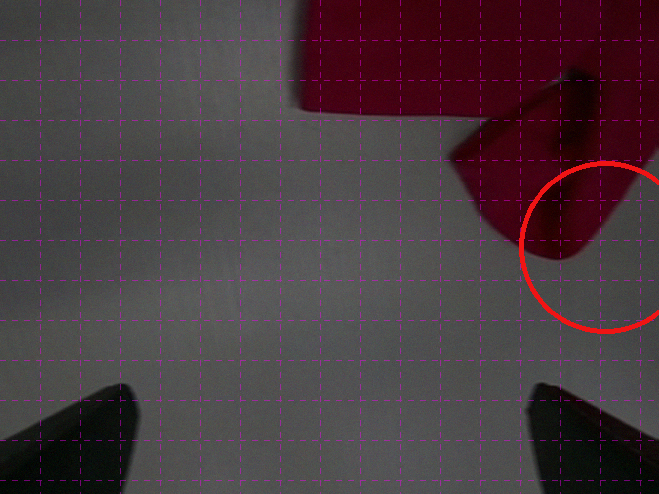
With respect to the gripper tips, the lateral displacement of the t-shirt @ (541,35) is 3.3 inches to the right.
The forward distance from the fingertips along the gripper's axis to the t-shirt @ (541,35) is 7.0 inches.
